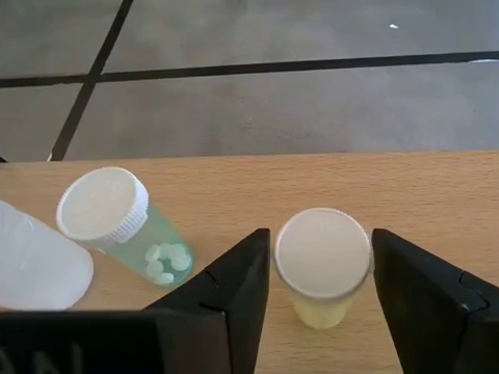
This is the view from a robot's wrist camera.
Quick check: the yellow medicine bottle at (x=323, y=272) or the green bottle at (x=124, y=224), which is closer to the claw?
The yellow medicine bottle is nearest.
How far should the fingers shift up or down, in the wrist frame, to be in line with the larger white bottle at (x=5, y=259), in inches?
0.3 inches down in the tool frame.
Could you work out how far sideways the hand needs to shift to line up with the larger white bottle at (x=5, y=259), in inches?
4.3 inches to the left, approximately.
